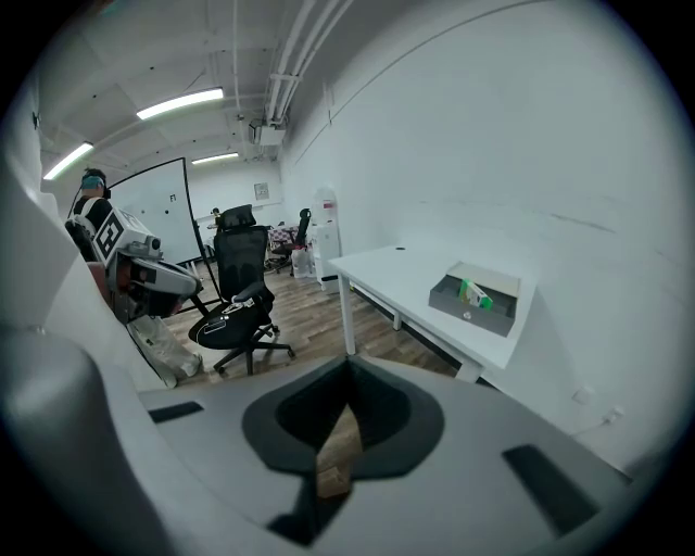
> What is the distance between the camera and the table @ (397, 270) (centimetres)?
71.5cm
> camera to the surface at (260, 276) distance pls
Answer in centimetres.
109.0cm
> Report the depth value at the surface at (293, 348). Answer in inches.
49.4in
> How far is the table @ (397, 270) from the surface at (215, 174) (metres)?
5.585m
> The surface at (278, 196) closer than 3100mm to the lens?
no
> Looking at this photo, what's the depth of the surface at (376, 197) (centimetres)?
126.1cm
